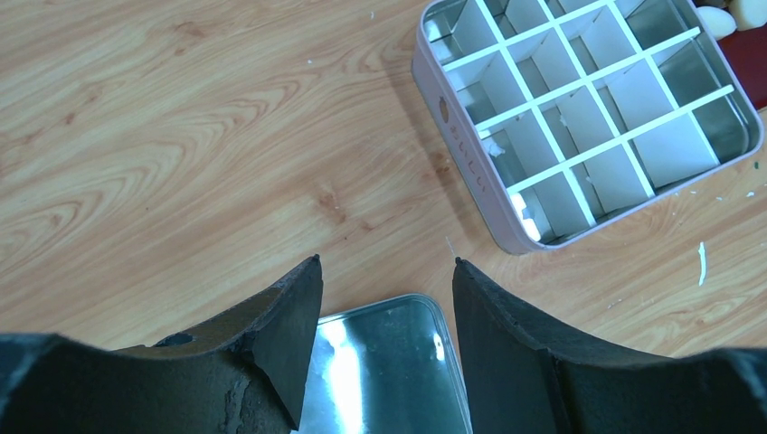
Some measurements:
[request] How far across, left or right, is the flat shiny tin lid seen at (x=380, y=371) from the jaws in centimeters?
[reply] left: 0.6
[request] If we only count the gripper's forward direction, how far is the flat shiny tin lid seen at (x=380, y=371) from the fingertips in centimeters? Number only.
[reply] 1.0
